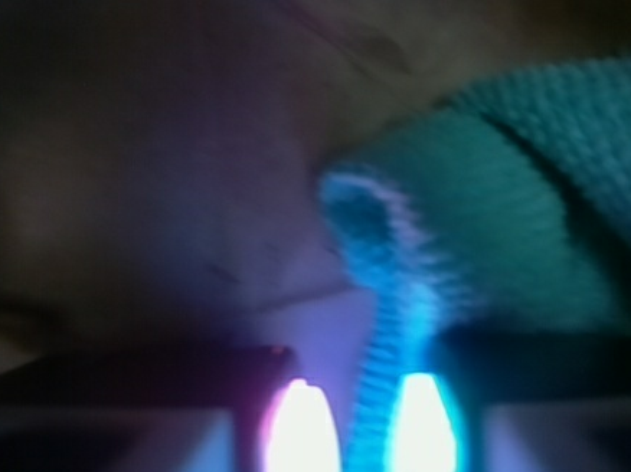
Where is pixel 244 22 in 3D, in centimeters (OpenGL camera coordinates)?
(-1.1, 3.2, -7.0)

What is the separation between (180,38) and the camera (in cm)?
6.9

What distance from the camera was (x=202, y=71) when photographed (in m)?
0.07

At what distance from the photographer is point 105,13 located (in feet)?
0.22

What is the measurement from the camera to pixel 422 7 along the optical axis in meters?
0.07

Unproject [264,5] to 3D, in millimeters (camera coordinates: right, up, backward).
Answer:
(-8, 35, -70)

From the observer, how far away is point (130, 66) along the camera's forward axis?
6.8 cm

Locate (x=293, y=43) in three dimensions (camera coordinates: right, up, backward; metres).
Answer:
(-0.004, 0.029, -0.071)

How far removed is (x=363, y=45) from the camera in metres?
0.07

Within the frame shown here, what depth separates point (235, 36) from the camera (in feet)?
0.23

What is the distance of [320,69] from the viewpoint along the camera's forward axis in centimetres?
7.2

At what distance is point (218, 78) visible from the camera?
7.0cm
